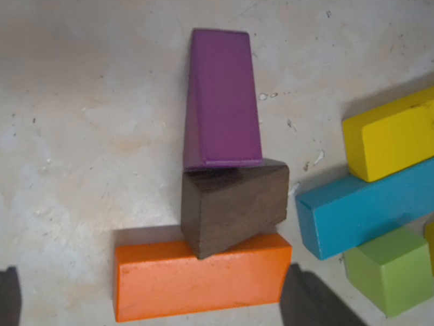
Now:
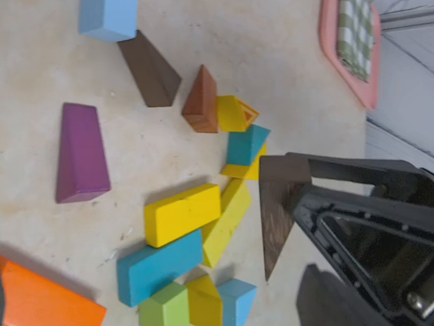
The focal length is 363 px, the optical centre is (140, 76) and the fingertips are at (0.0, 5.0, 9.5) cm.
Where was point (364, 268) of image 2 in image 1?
out of view
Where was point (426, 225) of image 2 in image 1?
out of view
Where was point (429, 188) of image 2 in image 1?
out of view
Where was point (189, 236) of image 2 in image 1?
[432, 162]
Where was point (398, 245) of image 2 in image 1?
out of view
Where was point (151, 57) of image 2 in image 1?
out of view
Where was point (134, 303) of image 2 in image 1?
[329, 254]
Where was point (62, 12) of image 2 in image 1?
out of view
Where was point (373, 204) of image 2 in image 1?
out of view
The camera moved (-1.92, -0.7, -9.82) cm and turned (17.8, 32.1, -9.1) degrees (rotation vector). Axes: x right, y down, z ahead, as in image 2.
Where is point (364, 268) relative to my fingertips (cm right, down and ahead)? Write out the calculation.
Same point in image 1: out of view, so can't triangulate
Depth ~ 17.1 cm
Right of the camera ~ 10.5 cm
Down from the camera ~ 8.4 cm
Offset = (right, down, depth) - fingertips = (10.5, 8.4, 17.1) - (0.0, 5.0, 9.5) = (10.5, 3.4, 7.6) cm
Between the fingers? no
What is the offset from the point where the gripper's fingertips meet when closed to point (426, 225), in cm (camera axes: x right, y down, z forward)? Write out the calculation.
Same point in image 1: out of view, so can't triangulate
Depth ~ 15.2 cm
Right of the camera ~ 11.9 cm
Down from the camera ~ 5.8 cm
Offset = (right, down, depth) - fingertips = (11.9, 5.8, 15.2) - (0.0, 5.0, 9.5) = (11.9, 0.8, 5.7) cm
Between the fingers? no
